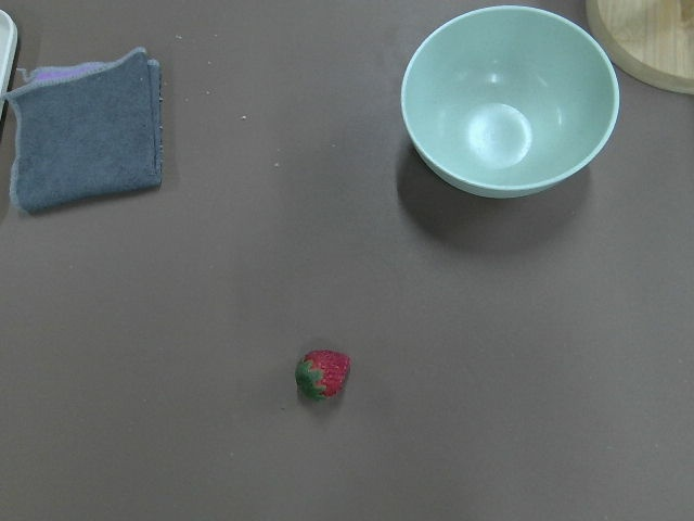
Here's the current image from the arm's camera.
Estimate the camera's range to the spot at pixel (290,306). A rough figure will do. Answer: 0.36 m
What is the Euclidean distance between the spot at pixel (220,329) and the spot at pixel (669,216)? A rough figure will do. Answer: 0.32 m
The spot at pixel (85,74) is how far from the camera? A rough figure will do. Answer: 0.43 m
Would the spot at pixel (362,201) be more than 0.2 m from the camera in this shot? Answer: yes
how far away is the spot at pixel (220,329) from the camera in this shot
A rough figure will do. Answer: 0.36 m
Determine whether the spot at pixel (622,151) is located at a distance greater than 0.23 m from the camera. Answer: yes
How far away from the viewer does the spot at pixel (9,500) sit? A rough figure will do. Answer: 0.35 m
